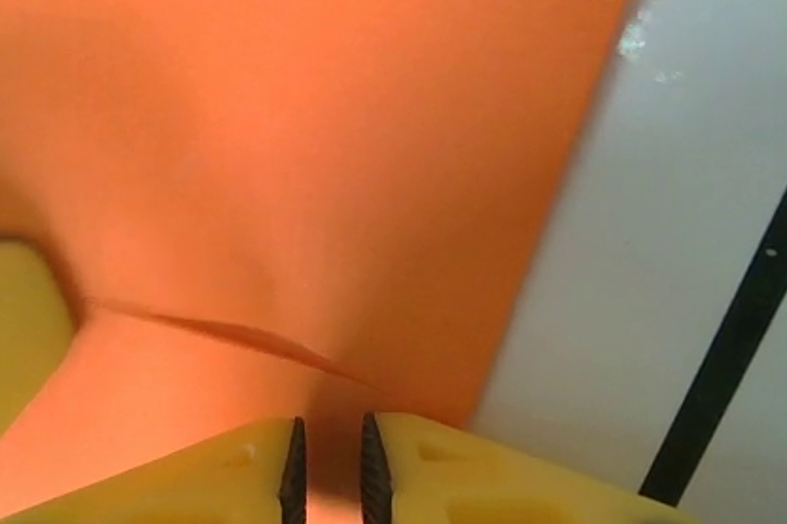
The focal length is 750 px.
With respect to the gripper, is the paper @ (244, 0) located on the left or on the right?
Left, no doubt.
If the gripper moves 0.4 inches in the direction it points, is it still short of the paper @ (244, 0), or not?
yes
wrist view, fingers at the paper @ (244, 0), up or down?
Move up in the image.
